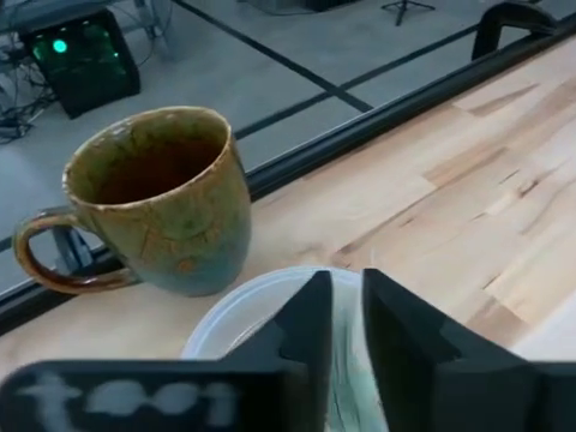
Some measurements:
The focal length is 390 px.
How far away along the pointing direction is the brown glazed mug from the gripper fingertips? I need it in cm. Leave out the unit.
17.4

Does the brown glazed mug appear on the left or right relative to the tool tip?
left

